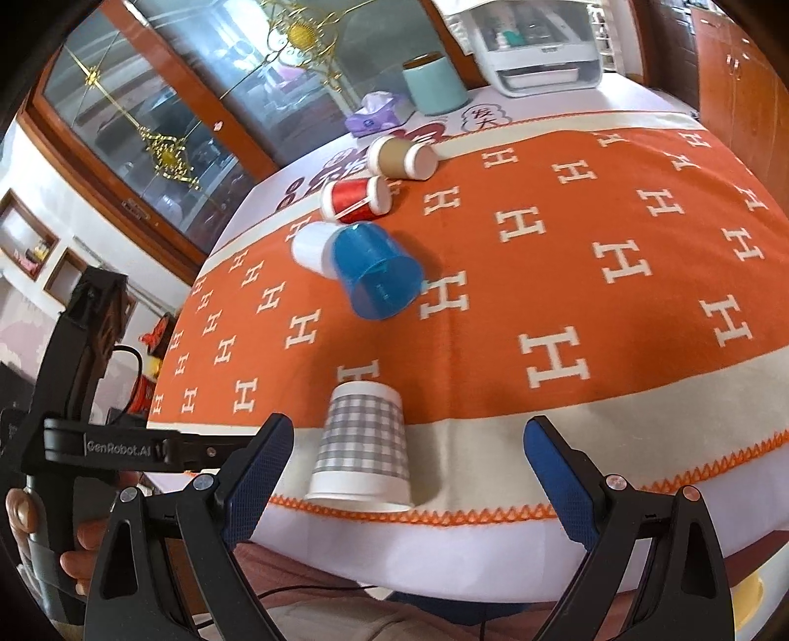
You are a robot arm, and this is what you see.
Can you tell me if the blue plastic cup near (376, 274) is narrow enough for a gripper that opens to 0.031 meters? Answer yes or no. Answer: no
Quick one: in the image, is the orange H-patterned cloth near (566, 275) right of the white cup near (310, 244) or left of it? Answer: right
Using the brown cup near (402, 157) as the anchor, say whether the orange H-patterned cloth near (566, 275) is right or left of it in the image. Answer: right
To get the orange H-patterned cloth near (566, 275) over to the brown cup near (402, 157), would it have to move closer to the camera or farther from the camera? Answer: farther
